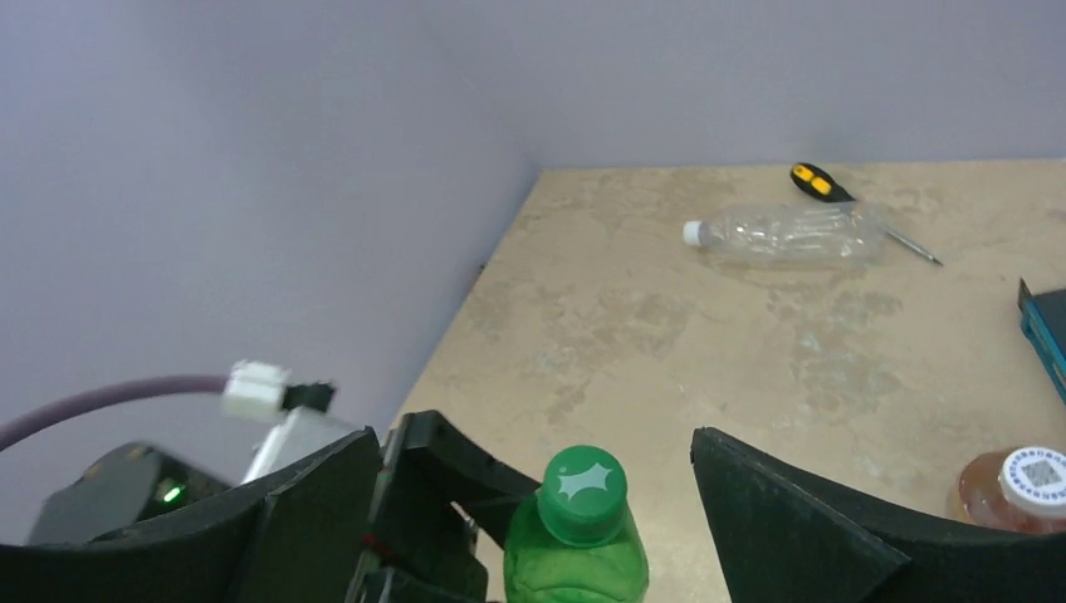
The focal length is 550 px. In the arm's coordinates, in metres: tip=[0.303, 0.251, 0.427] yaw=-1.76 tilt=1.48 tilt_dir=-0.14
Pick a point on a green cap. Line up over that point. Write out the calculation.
Green cap: pixel (582, 490)
Where the gripper would land: (618, 505)
Gap right in the picture ≈ -0.010 m
Gap up in the picture ≈ 0.006 m
Picture right, in the arm's axes = (cos(yaw), sin(yaw)) = (cos(-1.76), sin(-1.76)) = (-0.188, -0.982)
Picture up, in the arm's axes = (-sin(yaw), cos(yaw)) = (0.982, -0.188)
Move = gap right × picture right + gap up × picture up = -0.010 × (-0.188, -0.982) + 0.006 × (0.982, -0.188) = (0.008, 0.009) m
Goal = tip + move = (0.303, 0.251) + (0.008, 0.009) = (0.311, 0.260) m
Distance to move = √(0.008² + 0.009²) = 0.012 m
Lined up to begin with (within 0.02 m)? 0.012 < 0.02, so yes
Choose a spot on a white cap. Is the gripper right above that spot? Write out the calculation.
White cap: pixel (1033, 465)
Where the gripper would land: (618, 505)
Gap right in the picture ≈ 0.146 m
Gap up in the picture ≈ 0.046 m
Picture right, in the arm's axes = (cos(yaw), sin(yaw)) = (cos(-1.76), sin(-1.76)) = (-0.188, -0.982)
Picture up, in the arm's axes = (-sin(yaw), cos(yaw)) = (0.982, -0.188)
Move = gap right × picture right + gap up × picture up = 0.146 × (-0.188, -0.982) + 0.046 × (0.982, -0.188) = (0.018, -0.152) m
Goal = tip + move = (0.303, 0.251) + (0.018, -0.152) = (0.321, 0.099) m
Distance to move = √(0.018² + (-0.152)²) = 0.153 m
Lined up (within 0.02 m)? 0.153 ≥ 0.02, so no
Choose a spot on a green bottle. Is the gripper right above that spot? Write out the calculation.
Green bottle: pixel (575, 559)
Where the gripper would land: (618, 505)
Gap right in the picture ≈ -0.032 m
Gap up in the picture ≈ -0.005 m
Picture right, in the arm's axes = (cos(yaw), sin(yaw)) = (cos(-1.76), sin(-1.76)) = (-0.188, -0.982)
Picture up, in the arm's axes = (-sin(yaw), cos(yaw)) = (0.982, -0.188)
Move = gap right × picture right + gap up × picture up = -0.032 × (-0.188, -0.982) + (-0.005) × (0.982, -0.188) = (0.001, 0.032) m
Goal = tip + move = (0.303, 0.251) + (0.001, 0.032) = (0.304, 0.283) m
Distance to move = √(0.001² + 0.032²) = 0.032 m
Lined up (within 0.02 m)? 0.032 ≥ 0.02, so no
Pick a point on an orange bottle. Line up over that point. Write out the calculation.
Orange bottle: pixel (1008, 493)
Where the gripper would land: (618, 505)
Gap right in the picture ≈ 0.132 m
Gap up in the picture ≈ 0.039 m
Picture right, in the arm's axes = (cos(yaw), sin(yaw)) = (cos(-1.76), sin(-1.76)) = (-0.188, -0.982)
Picture up, in the arm's axes = (-sin(yaw), cos(yaw)) = (0.982, -0.188)
Move = gap right × picture right + gap up × picture up = 0.132 × (-0.188, -0.982) + 0.039 × (0.982, -0.188) = (0.013, -0.137) m
Goal = tip + move = (0.303, 0.251) + (0.013, -0.137) = (0.316, 0.114) m
Distance to move = √(0.013² + (-0.137)²) = 0.138 m
Lined up to begin with (within 0.02 m)? 0.138 ≥ 0.02, so no
